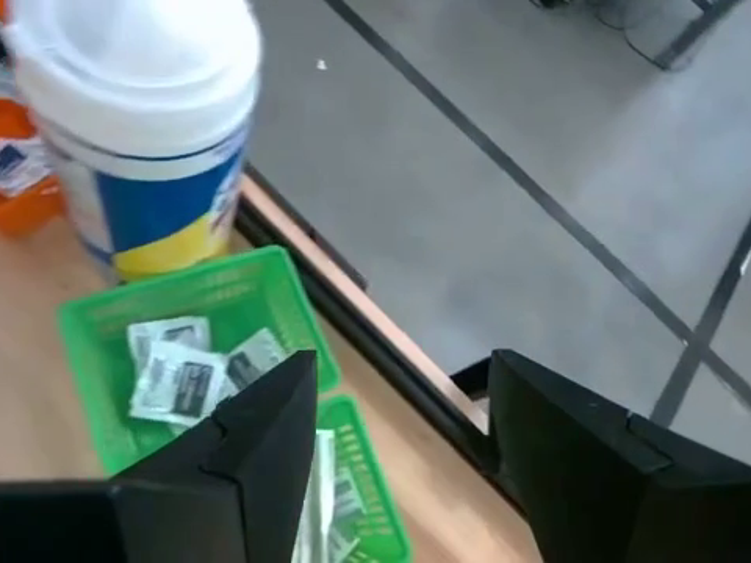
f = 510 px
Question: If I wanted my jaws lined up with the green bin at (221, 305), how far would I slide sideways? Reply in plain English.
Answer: Roughly 119 mm left.

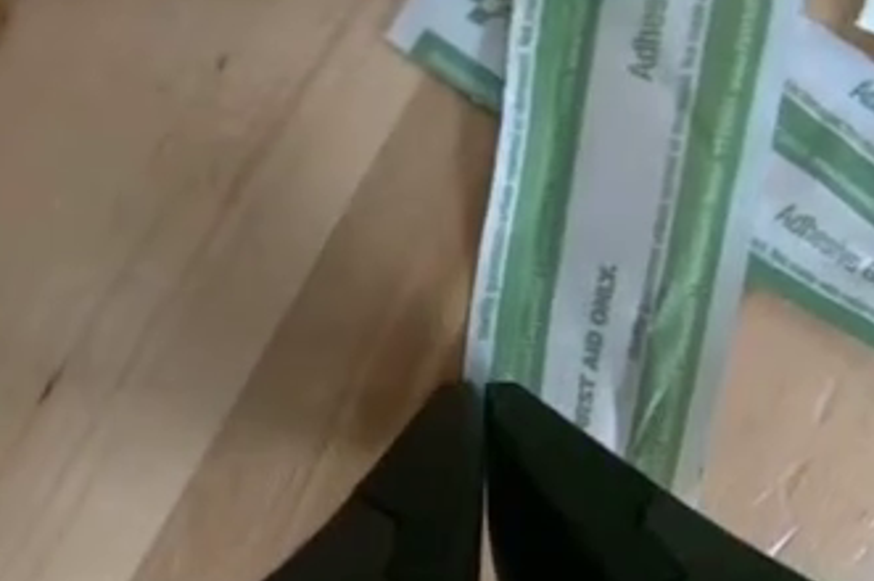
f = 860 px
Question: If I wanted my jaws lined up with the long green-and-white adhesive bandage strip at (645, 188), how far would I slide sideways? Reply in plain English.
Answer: Roughly 20 mm right.

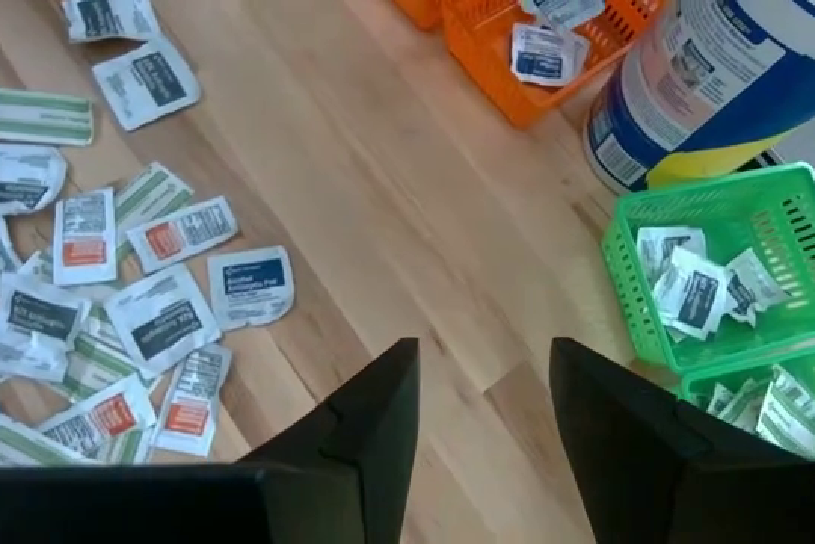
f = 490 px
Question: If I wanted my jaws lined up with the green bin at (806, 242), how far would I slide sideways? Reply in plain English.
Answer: Roughly 244 mm right.

